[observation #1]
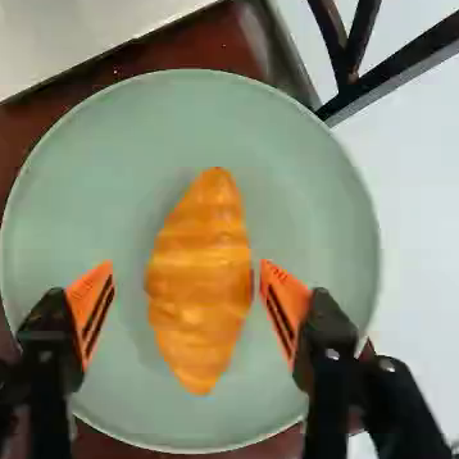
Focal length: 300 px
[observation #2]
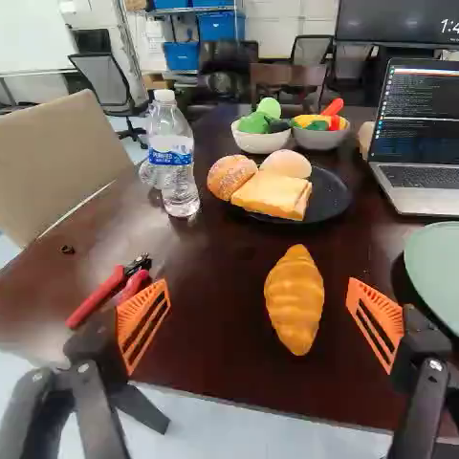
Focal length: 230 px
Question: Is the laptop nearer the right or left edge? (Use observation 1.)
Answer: Left

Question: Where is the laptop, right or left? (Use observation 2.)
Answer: Right

